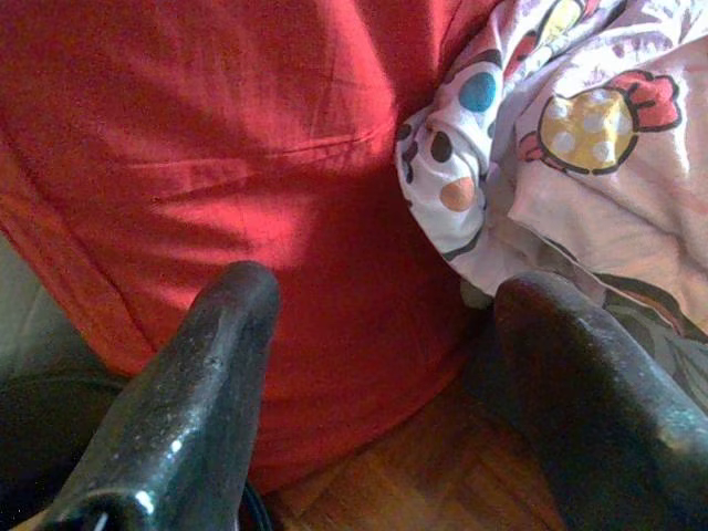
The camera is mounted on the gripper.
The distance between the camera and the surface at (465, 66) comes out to 25.2 cm.
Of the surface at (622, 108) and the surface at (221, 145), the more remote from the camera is the surface at (622, 108).
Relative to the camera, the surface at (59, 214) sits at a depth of 16.4 cm.
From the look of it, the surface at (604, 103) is 24.6 cm from the camera.
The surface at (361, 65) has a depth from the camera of 20.2 cm.
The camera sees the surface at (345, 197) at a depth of 26.0 cm.
